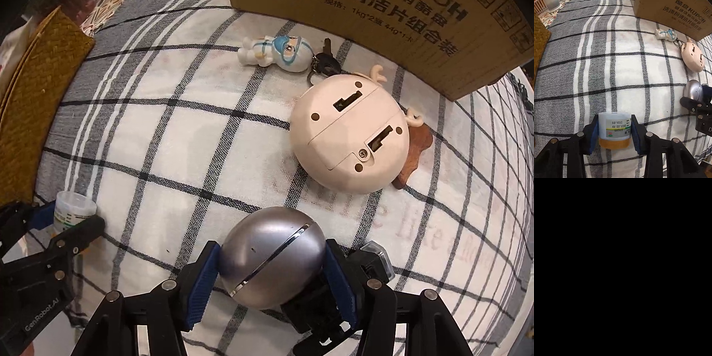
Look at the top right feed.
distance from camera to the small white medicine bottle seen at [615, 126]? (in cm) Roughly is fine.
9 centimetres

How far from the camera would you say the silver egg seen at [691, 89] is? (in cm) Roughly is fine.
13 centimetres

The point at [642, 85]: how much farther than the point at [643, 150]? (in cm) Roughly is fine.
7 centimetres

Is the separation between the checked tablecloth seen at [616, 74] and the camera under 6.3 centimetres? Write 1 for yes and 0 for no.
0

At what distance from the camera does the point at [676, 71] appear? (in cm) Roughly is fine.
16 centimetres

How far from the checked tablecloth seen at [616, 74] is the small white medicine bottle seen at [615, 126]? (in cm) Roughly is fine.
7 centimetres

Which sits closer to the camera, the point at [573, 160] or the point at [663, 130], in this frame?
the point at [573, 160]

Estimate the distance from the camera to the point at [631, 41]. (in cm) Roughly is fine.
15 centimetres

